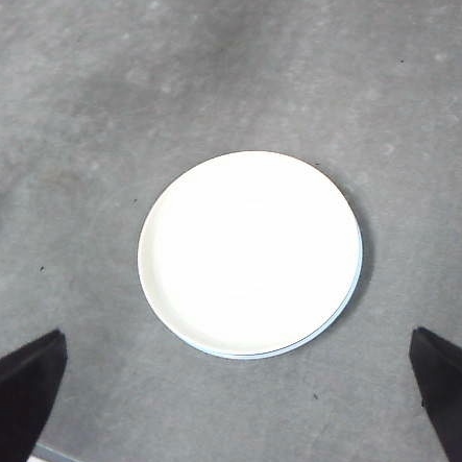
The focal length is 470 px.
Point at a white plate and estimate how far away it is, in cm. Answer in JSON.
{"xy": [249, 252], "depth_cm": 45.4}
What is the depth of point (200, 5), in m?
0.67
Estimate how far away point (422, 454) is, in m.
0.35
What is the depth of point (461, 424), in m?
0.10
